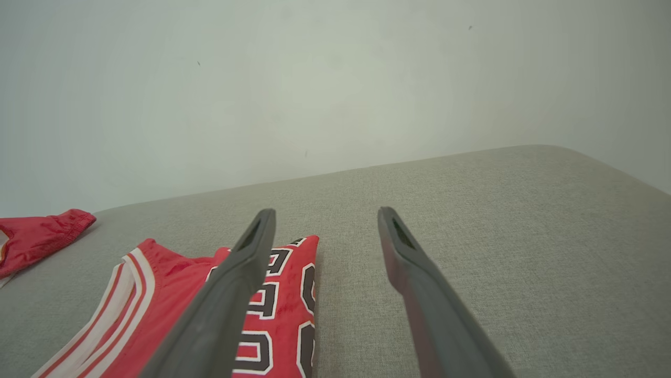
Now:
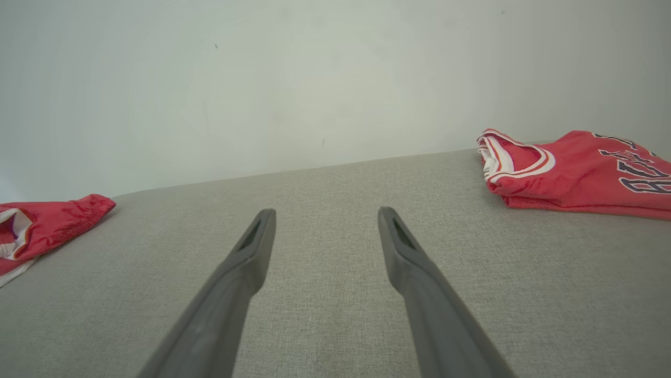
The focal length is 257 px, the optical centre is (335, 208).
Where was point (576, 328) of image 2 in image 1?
[539, 317]
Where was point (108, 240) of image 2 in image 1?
[86, 254]
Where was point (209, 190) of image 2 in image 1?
[191, 202]
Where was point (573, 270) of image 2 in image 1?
[537, 263]
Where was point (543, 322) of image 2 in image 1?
[508, 313]
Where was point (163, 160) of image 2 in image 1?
[146, 175]
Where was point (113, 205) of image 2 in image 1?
[93, 219]
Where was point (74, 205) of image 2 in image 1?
[53, 220]
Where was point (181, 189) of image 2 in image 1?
[163, 202]
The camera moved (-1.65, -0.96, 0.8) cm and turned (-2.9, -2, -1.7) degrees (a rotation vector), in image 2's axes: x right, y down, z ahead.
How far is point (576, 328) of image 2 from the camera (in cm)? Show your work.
Match in image 1: (539, 317)
Lens distortion: too large to triangulate
Estimated depth ≈ 17.4 cm
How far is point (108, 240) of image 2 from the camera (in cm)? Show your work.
Match in image 1: (86, 254)
Lens distortion: too large to triangulate
Estimated depth ≈ 38.8 cm
